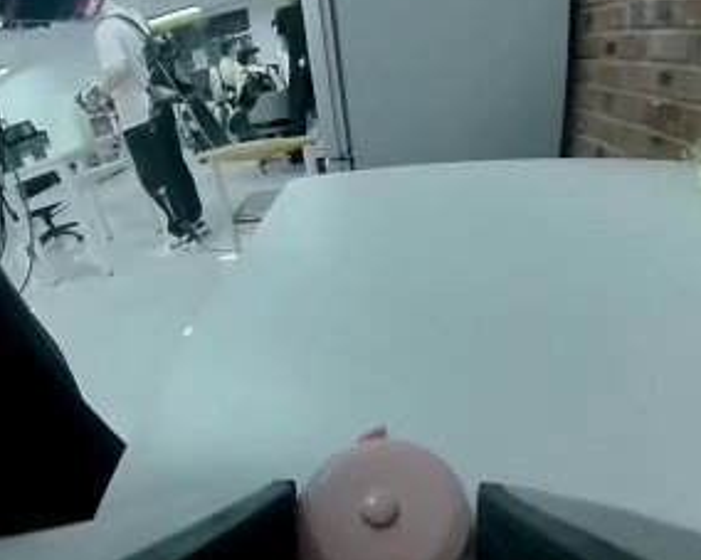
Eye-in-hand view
**Question:** Say the depth of the spot at pixel 87,324. Use inches. Roughly is fine.
**Answer:** 71

**Question:** What depth would a depth sensor at the camera report for the spot at pixel 208,25, in inches? Roughly is fine.
**Answer:** 158

**Question:** How far is the spot at pixel 114,225 from where the picture was taken, in inches? Roughly is fine.
**Answer:** 124

**Question:** Estimate how far from the lens the small round pink tape measure at pixel 383,526 is. Use inches. Roughly is fine.
**Answer:** 3

**Question:** between the spot at pixel 475,287 and the spot at pixel 524,371 which is further from camera
**Answer:** spot at pixel 475,287

